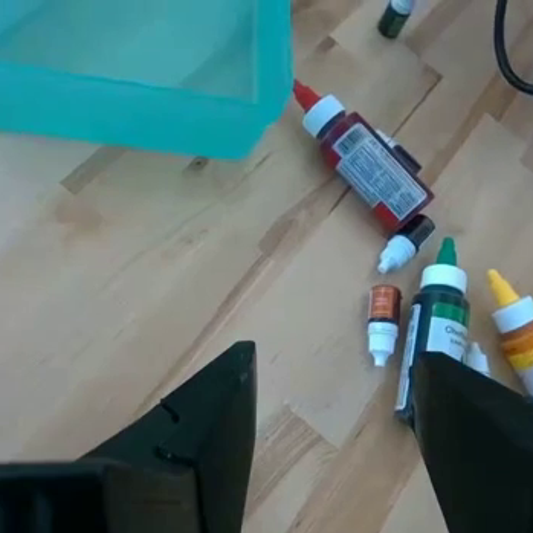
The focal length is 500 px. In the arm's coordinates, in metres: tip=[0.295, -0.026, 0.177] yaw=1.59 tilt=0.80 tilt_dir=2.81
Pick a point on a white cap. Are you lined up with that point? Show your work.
White cap: pixel (329, 107)
Where the gripper would land if lowered straight down: (207, 433)
Gap right in the image: about 0.058 m
Gap up in the image: about 0.198 m
Image right, in the arm's axes = (cos(yaw), sin(yaw)) = (cos(1.59), sin(1.59)) = (-0.019, 1.000)
Image up, in the arm's axes = (-sin(yaw), cos(yaw)) = (-1.000, -0.019)
Move = gap right * image right + gap up * image up = 0.058 * (-0.019, 1.000) + 0.198 * (-1.000, -0.019) = (-0.199, 0.054) m
Goal = tip + move = (0.295, -0.026) + (-0.199, 0.054) = (0.096, 0.028) m
Length of the move = sqrt((-0.199)^2 + 0.054^2) = 0.206 m
Lined up (within 0.02 m)? 0.206 >= 0.02, so no
